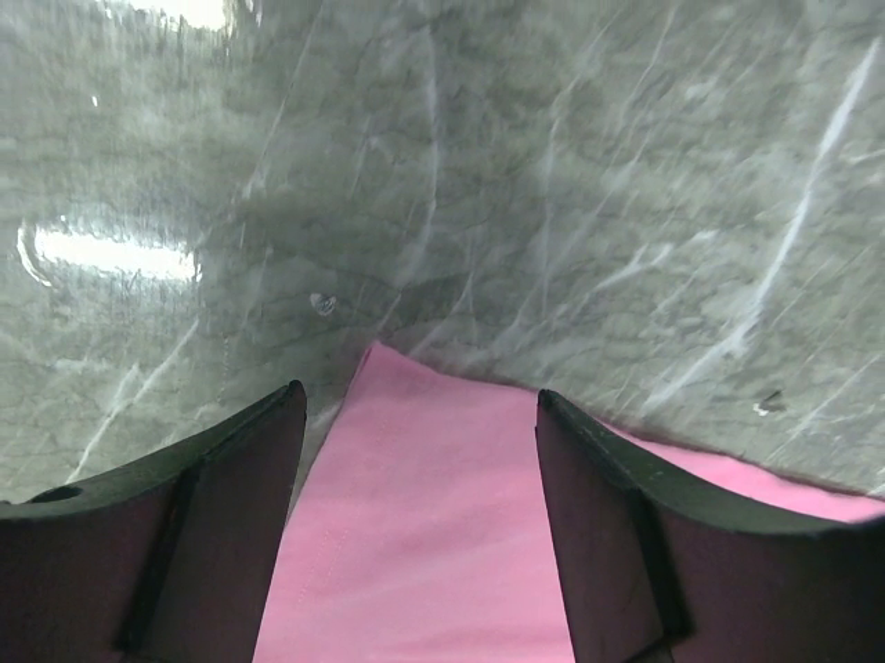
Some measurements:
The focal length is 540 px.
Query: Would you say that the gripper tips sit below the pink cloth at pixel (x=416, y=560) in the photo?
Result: no
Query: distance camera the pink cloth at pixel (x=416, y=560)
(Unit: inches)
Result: 8.2
